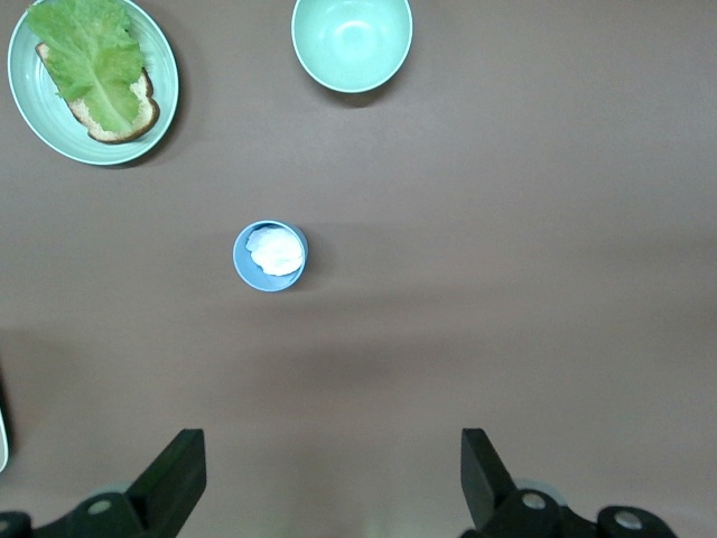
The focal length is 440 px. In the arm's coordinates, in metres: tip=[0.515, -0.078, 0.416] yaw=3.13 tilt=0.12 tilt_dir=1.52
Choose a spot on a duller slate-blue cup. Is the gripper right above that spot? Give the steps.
Duller slate-blue cup: pixel (270, 256)
Going straight down, the gripper lands at: (355, 254)
Error right in the image ≈ -0.108 m
Error up in the image ≈ 0.004 m
Image right, in the arm's axes = (cos(yaw), sin(yaw)) = (cos(3.13), sin(3.13)) = (-1.000, 0.012)
Image up, in the arm's axes = (-sin(yaw), cos(yaw)) = (-0.012, -1.000)
Move = error right · image right + error up · image up = -0.108 · (-1.000, 0.012) + 0.004 · (-0.012, -1.000) = (0.108, -0.005) m
Goal = tip + move = (0.515, -0.078) + (0.108, -0.005) = (0.623, -0.083) m
Length of the move = √(0.108² + (-0.005)²) = 0.108 m
Lined up (within 0.02 m)? 0.108 ≥ 0.02, so no
